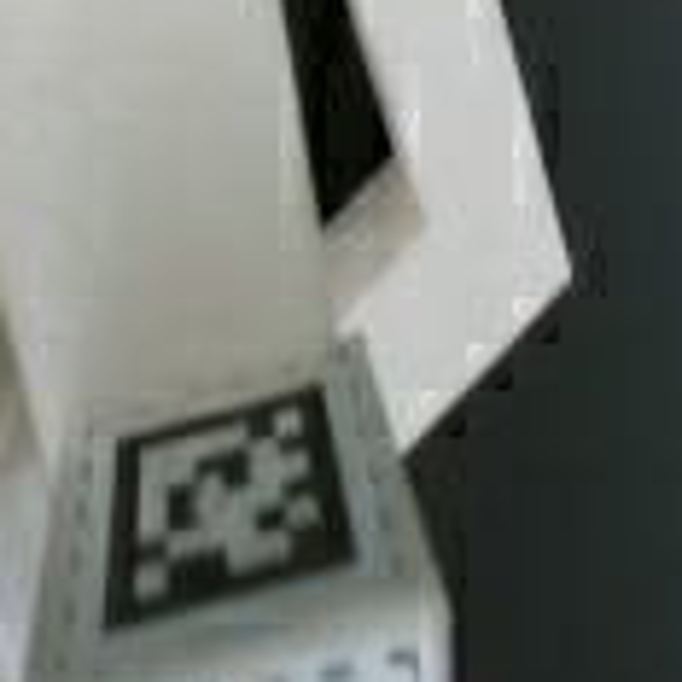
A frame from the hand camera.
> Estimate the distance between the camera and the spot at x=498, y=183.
The range from the camera to the spot at x=498, y=183 is 15.7 centimeters.
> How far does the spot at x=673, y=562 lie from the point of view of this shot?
From the lens, the spot at x=673, y=562 is about 21.1 centimeters away.
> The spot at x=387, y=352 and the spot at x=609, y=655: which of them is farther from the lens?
Ranking the spot at x=387, y=352 and the spot at x=609, y=655 by depth, the farther comes out as the spot at x=609, y=655.
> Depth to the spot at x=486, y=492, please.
The image puts the spot at x=486, y=492 at a depth of 19.9 centimeters.
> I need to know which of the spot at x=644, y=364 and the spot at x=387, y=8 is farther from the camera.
Out of the spot at x=644, y=364 and the spot at x=387, y=8, the one further from the camera is the spot at x=644, y=364.
